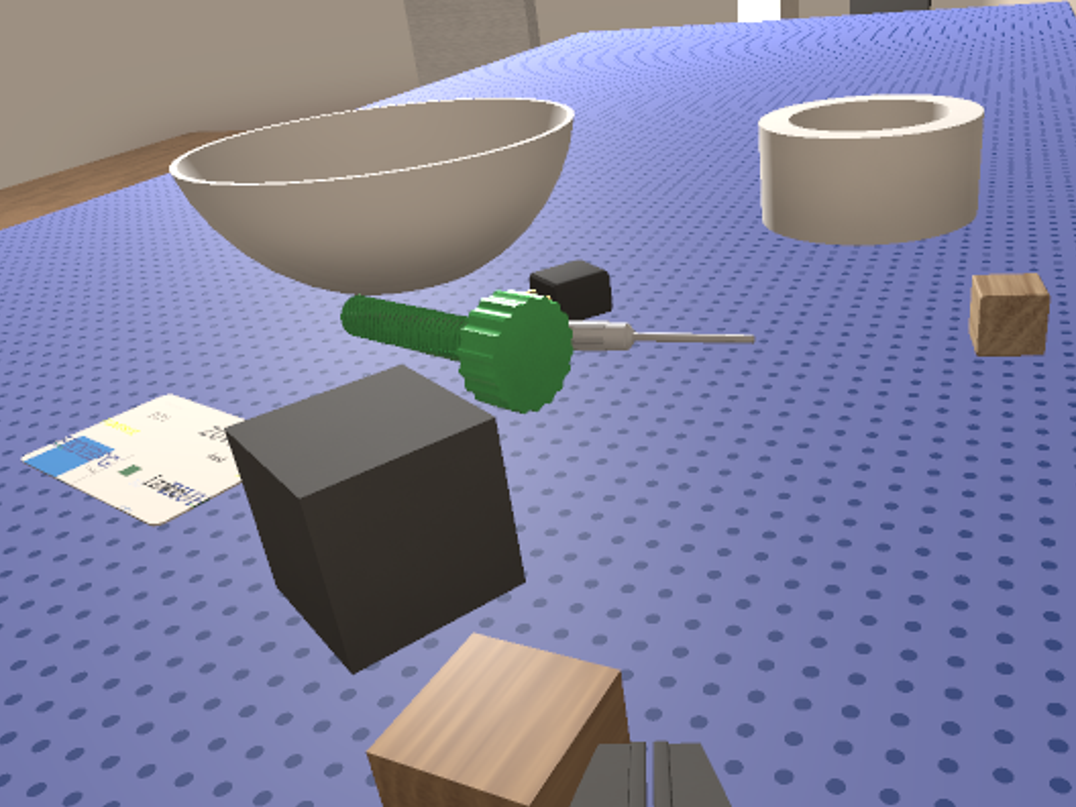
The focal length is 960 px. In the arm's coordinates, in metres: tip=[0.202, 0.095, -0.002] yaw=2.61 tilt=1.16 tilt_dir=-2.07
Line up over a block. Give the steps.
Block: pixel (492, 767)
Spot straight below the gripper: below the picture
Gap right in the picture ~ -0.025 m
Gap up in the picture ~ 0.018 m
Picture right, in the arm's axes = (cos(yaw), sin(yaw)) = (cos(2.61), sin(2.61)) = (-0.862, 0.507)
Picture up, in the arm's axes = (-sin(yaw), cos(yaw)) = (-0.507, -0.862)
Move = gap right * picture right + gap up * picture up = -0.025 * (-0.862, 0.507) + 0.018 * (-0.507, -0.862) = (0.012, -0.028) m
Goal = tip + move = (0.202, 0.095) + (0.012, -0.028) = (0.214, 0.067) m
Distance to move = sqrt(0.012**2 + (-0.028)**2) = 0.030 m
Lined up before moving (within 0.02 m)? 0.030 >= 0.02, so no
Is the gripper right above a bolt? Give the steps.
Bolt: pixel (494, 349)
Spot straight below the gripper: below the picture
Gap right in the picture ~ -0.048 m
Gap up in the picture ~ 0.186 m
Picture right, in the arm's axes = (cos(yaw), sin(yaw)) = (cos(2.61), sin(2.61)) = (-0.862, 0.507)
Picture up, in the arm's axes = (-sin(yaw), cos(yaw)) = (-0.507, -0.862)
Move = gap right * picture right + gap up * picture up = -0.048 * (-0.862, 0.507) + 0.186 * (-0.507, -0.862) = (-0.053, -0.185) m
Goal = tip + move = (0.202, 0.095) + (-0.053, -0.185) = (0.149, -0.090) m
Distance to move = sqrt((-0.053)**2 + (-0.185)**2) = 0.192 m
Lined up (within 0.02 m)? 0.192 >= 0.02, so no
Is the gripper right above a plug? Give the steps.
Plug: pixel (575, 288)
Spot straight below the gripper: below the picture
Gap right in the picture ~ -0.029 m
Gap up in the picture ~ 0.273 m
Picture right, in the arm's axes = (cos(yaw), sin(yaw)) = (cos(2.61), sin(2.61)) = (-0.862, 0.507)
Picture up, in the arm's axes = (-sin(yaw), cos(yaw)) = (-0.507, -0.862)
Move = gap right * picture right + gap up * picture up = -0.029 * (-0.862, 0.507) + 0.273 * (-0.507, -0.862) = (-0.113, -0.250) m
Goal = tip + move = (0.202, 0.095) + (-0.113, -0.250) = (0.089, -0.155) m
Distance to move = sqrt((-0.113)**2 + (-0.250)**2) = 0.274 m
Lined up (within 0.02 m)? 0.274 >= 0.02, so no
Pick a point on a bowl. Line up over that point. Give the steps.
Bowl: pixel (386, 210)
Spot straight below the gripper: below the picture
Gap right in the picture ~ -0.101 m
Gap up in the picture ~ 0.288 m
Picture right, in the arm's axes = (cos(yaw), sin(yaw)) = (cos(2.61), sin(2.61)) = (-0.862, 0.507)
Picture up, in the arm's axes = (-sin(yaw), cos(yaw)) = (-0.507, -0.862)
Move = gap right * picture right + gap up * picture up = -0.101 * (-0.862, 0.507) + 0.288 * (-0.507, -0.862) = (-0.059, -0.299) m
Goal = tip + move = (0.202, 0.095) + (-0.059, -0.299) = (0.143, -0.204) m
Distance to move = sqrt((-0.059)**2 + (-0.299)**2) = 0.305 m
Lined up before moving (within 0.02 m)? 0.305 >= 0.02, so no
